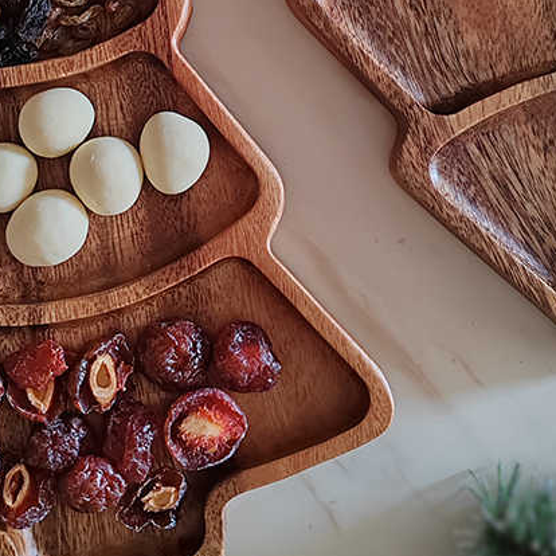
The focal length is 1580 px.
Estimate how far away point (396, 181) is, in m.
0.57
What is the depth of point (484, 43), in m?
0.57
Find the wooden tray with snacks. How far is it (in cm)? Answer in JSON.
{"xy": [79, 267], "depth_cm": 55.8}
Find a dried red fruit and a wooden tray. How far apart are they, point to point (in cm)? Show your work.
Dried red fruit: at (130, 438), depth ≈ 54.5 cm
Wooden tray: at (66, 294), depth ≈ 55.7 cm
Offset in the image plane ≈ 5.3 cm
Depth offset = 55.7 - 54.5 = 1.2 cm
Straight-line distance = √(offset in the image plane² + depth offset²) = √(5.3² + 1.2²) = 5.4 cm
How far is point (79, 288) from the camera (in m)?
0.56
